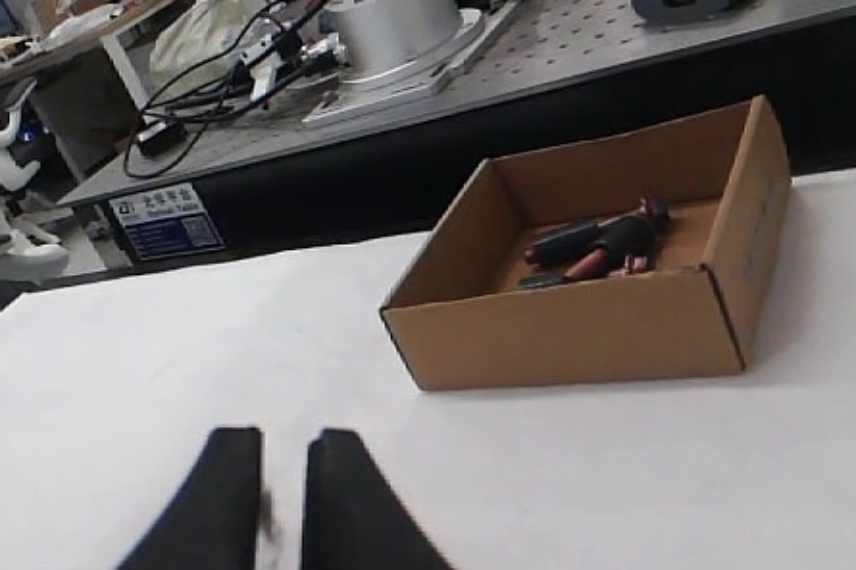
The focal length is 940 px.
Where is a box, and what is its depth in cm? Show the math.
Pixel: (579, 334)
Opposite edges: (383, 322), (782, 226)
Span in the image = sqrt((782 - 383)**2 + (322 - 226)**2) = 410 px
Physical span ~ 18.4 cm
Depth = focal length * physical span / span in the image = 940 * 18.4 / 410 = 42.2 cm
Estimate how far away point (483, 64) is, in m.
0.669
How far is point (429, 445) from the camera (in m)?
0.422
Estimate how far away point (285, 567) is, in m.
0.397
